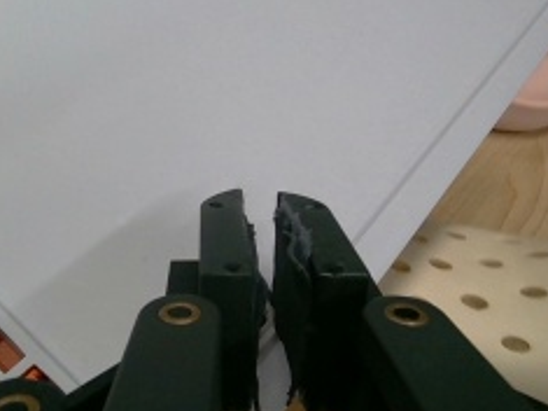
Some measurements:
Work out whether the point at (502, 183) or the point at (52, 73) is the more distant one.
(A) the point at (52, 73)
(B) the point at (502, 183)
(B) the point at (502, 183)
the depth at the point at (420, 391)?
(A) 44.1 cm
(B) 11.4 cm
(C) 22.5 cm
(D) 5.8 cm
(D) 5.8 cm
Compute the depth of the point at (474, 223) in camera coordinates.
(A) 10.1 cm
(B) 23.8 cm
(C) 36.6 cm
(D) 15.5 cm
(C) 36.6 cm
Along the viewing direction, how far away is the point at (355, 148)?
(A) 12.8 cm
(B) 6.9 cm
(A) 12.8 cm
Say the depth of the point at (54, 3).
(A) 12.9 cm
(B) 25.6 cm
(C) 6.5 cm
(A) 12.9 cm
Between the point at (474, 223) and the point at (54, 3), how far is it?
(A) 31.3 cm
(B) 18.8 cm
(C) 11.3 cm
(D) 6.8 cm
(A) 31.3 cm
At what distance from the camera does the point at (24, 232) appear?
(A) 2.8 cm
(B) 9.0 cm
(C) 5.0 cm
(B) 9.0 cm
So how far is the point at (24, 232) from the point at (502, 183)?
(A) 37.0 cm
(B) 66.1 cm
(A) 37.0 cm
